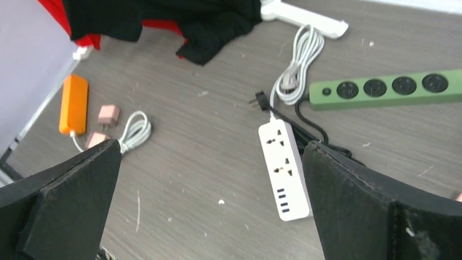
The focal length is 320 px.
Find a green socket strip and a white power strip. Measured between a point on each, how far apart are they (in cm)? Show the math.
Green socket strip: pixel (431, 87), depth ≈ 51.2 cm
White power strip: pixel (278, 143), depth ≈ 51.8 cm
Difference in the image plane ≈ 26.7 cm
Depth difference = 51.8 - 51.2 = 0.6 cm
Total distance = √(difference in the image plane² + depth difference²) = √(26.7² + 0.6²) = 26.7 cm
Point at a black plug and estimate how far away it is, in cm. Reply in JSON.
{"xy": [261, 100], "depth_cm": 60.6}
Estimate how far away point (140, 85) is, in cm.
77.6
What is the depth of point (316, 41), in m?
0.64
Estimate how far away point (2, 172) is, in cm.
79.9
